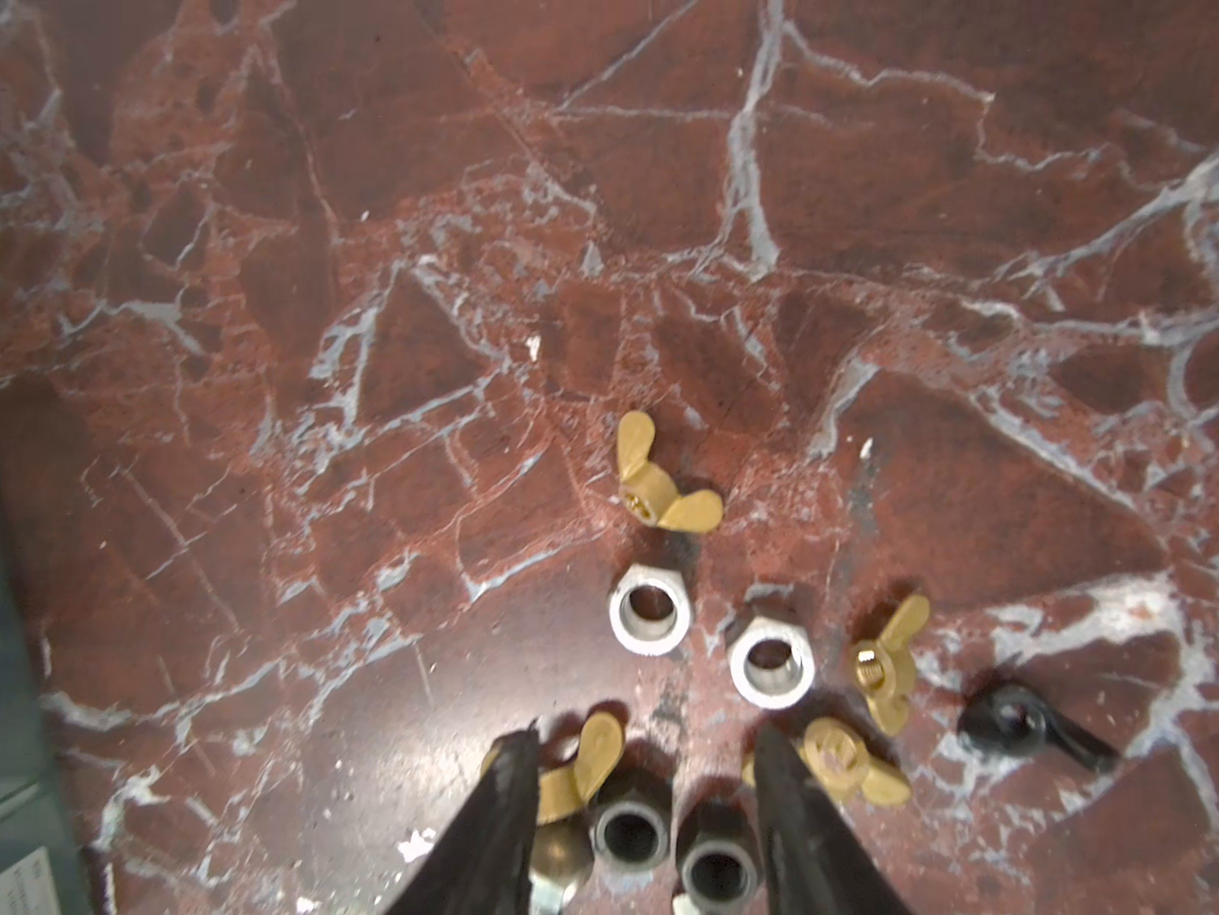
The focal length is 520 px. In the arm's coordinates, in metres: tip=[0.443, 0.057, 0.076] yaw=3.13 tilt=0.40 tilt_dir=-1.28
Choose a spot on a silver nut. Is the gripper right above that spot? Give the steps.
Silver nut: pixel (651, 630)
Going straight down, the gripper lands at: (659, 625)
Error right in the picture ≈ -0.003 m
Error up in the picture ≈ -0.003 m
Picture right, in the arm's axes = (cos(yaw), sin(yaw)) = (cos(3.13), sin(3.13)) = (-1.000, 0.012)
Picture up, in the arm's axes = (-sin(yaw), cos(yaw)) = (-0.012, -1.000)
Move = error right × picture right + error up × picture up = -0.003 × (-1.000, 0.012) + (-0.003) × (-0.012, -1.000) = (0.003, 0.003) m
New position = tip + move = (0.443, 0.057) + (0.003, 0.003) = (0.446, 0.060) m
Length of the move = √(0.003² + 0.003²) = 0.004 m
Lined up (within 0.02 m)? 0.004 < 0.02, so yes
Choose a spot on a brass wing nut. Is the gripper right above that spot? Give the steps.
Brass wing nut: pixel (651, 497)
Going straight down, the gripper lands at: (659, 625)
Error right in the picture ≈ -0.001 m
Error up in the picture ≈ 0.036 m
Picture right, in the arm's axes = (cos(yaw), sin(yaw)) = (cos(3.13), sin(3.13)) = (-1.000, 0.012)
Picture up, in the arm's axes = (-sin(yaw), cos(yaw)) = (-0.012, -1.000)
Move = error right × picture right + error up × picture up = -0.001 × (-1.000, 0.012) + 0.036 × (-0.012, -1.000) = (0.001, -0.036) m
New position = tip + move = (0.443, 0.057) + (0.001, -0.036) = (0.444, 0.021) m
Length of the move = √(0.001² + (-0.036)²) = 0.036 m
Lined up (within 0.02 m)? 0.036 ≥ 0.02, so no
